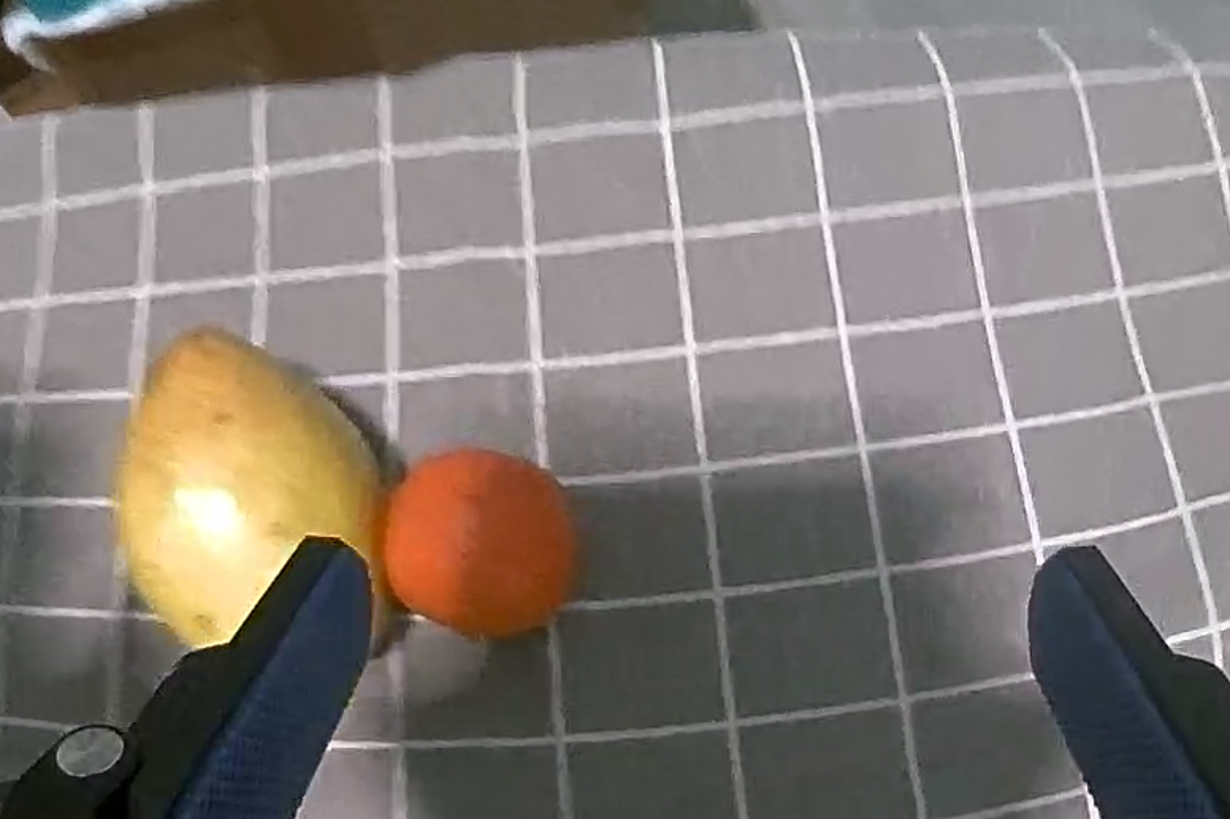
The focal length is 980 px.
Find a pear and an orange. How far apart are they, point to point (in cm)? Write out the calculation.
Pear: at (240, 461), depth ≈ 18.3 cm
Orange: at (477, 525), depth ≈ 19.9 cm
Offset across the image ≈ 4.9 cm
Depth offset = 19.9 - 18.3 = 1.6 cm
Total distance = √(offset across the image² + depth offset²) = √(4.9² + 1.6²) = 5.2 cm
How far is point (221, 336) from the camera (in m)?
0.20
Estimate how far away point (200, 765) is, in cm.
6.9
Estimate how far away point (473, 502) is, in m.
0.20
